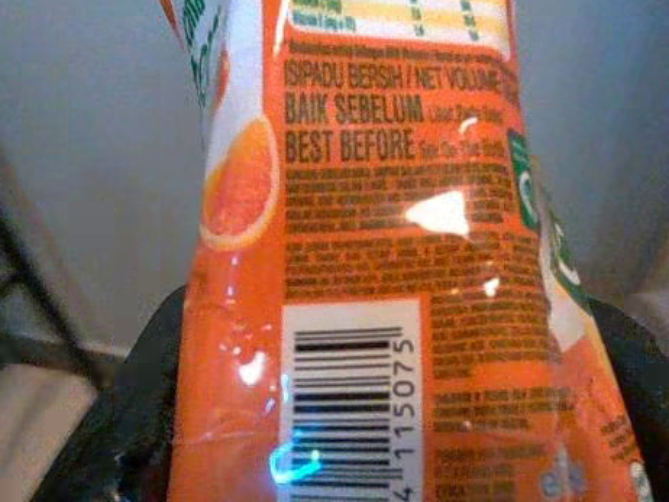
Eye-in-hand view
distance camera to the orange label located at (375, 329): 59mm.
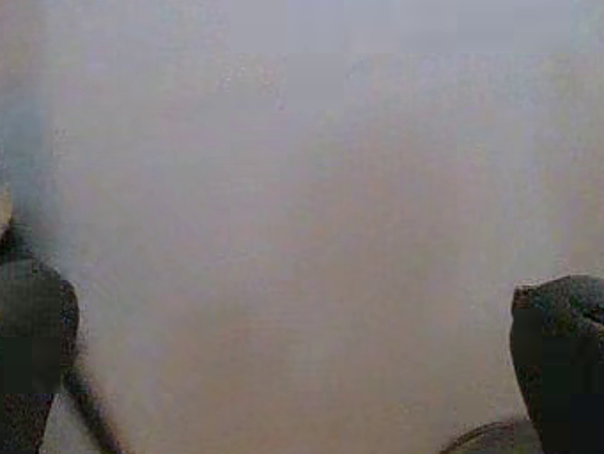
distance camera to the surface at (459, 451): 839mm.
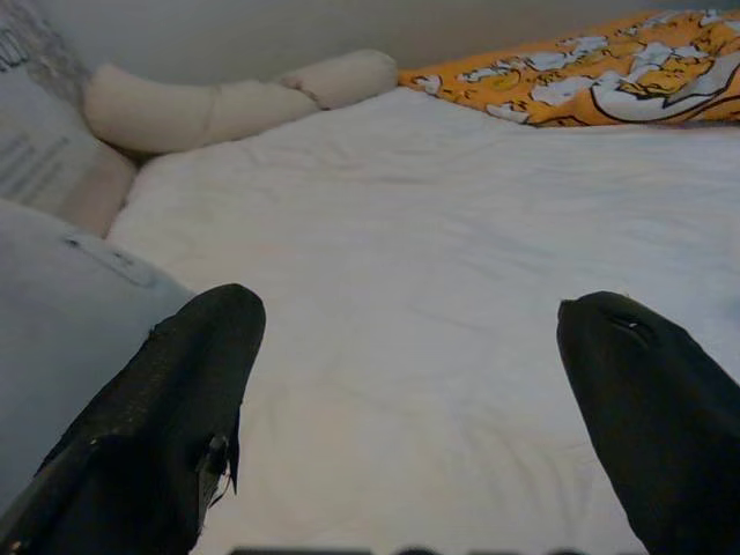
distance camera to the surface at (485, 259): 498mm.
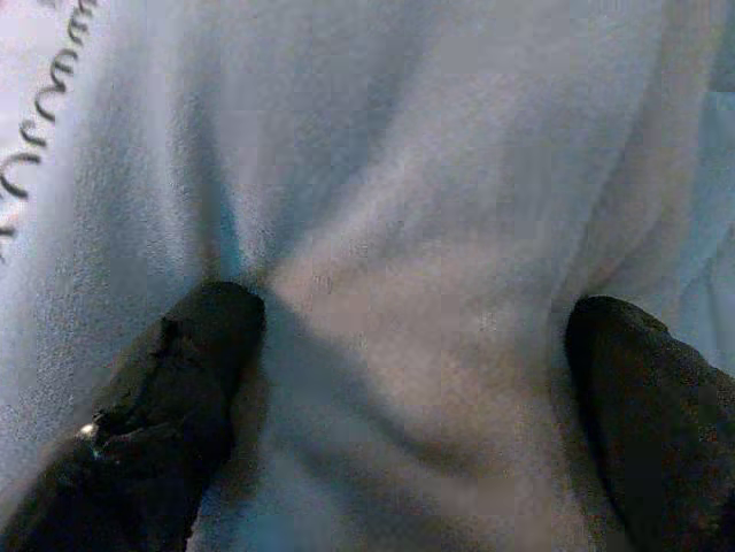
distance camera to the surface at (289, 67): 83mm.
